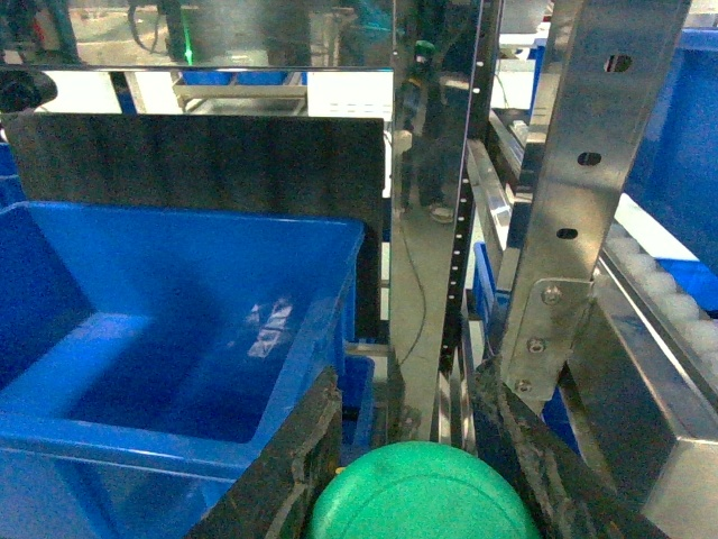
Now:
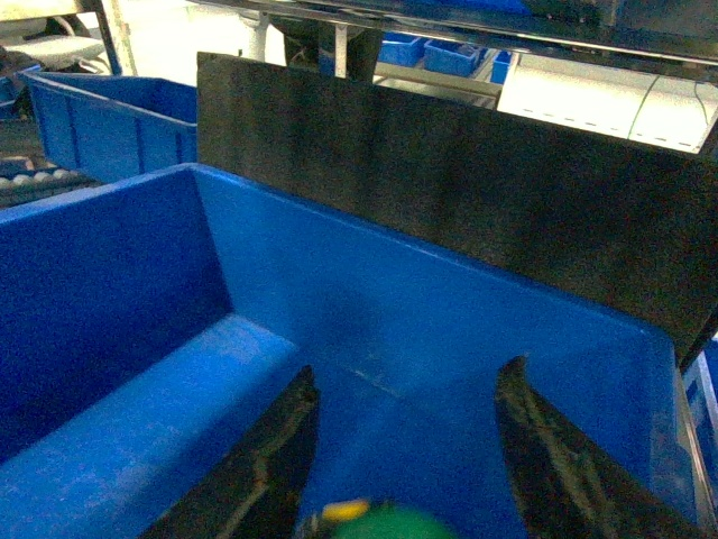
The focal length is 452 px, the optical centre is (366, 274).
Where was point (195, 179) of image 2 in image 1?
[29, 213]
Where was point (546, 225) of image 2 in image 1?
[280, 178]
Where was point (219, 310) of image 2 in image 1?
[81, 313]
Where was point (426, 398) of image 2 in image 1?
[253, 318]
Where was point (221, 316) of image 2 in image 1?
[84, 316]
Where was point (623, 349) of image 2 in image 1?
[342, 239]
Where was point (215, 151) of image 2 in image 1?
[40, 187]
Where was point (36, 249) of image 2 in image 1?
out of view
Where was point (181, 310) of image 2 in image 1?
[47, 321]
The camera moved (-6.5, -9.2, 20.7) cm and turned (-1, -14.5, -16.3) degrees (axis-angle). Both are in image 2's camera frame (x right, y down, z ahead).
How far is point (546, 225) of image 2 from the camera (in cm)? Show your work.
Match in image 1: (280, 178)
Lens distortion: small
Without the rotation = (280, 178) rotated by (1, 14.5, 16.3) degrees = (425, 167)
Shift in x = 425 - 546 = -121 px
Pixels from centre = 425 - 366 = 59 px
Depth = (focal length * move right - pixels from centre * move ahead) / shift = (452 * (-6.5) - 59 * 20.7) / (-121) = (-2938 - 1221.3) / (-121) = -4159.3 / (-121) = 34.4 cm
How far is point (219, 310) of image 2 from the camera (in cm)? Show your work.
Match in image 1: (81, 313)
Lens distortion: small
Without the rotation = (81, 313) rotated by (1, 14.5, 16.3) degrees = (222, 244)
Shift in y = 244 - 310 = -66 px
Pixels from centre = 244 - 274 = -30 px
Depth = (focal length * move down - pixels from centre * move ahead) / shift = (452 * (-9.2) - (-30) * 20.7) / (-66) = (-4158.4 - (-621)) / (-66) = -3537.4 / (-66) = 53.6 cm
